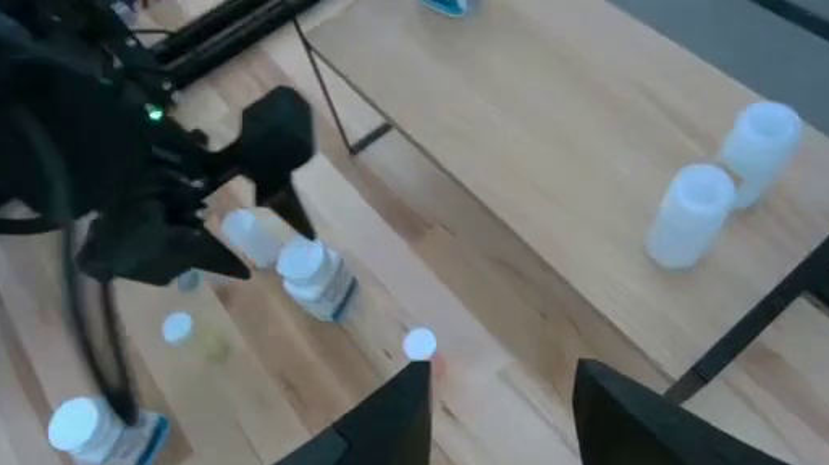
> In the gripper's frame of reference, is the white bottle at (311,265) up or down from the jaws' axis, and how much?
down: 7.1 cm
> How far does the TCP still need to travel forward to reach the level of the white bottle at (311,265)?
30.5 cm
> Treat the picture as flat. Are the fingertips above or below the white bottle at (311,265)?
below
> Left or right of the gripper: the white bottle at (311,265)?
left
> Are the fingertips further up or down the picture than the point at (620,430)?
up
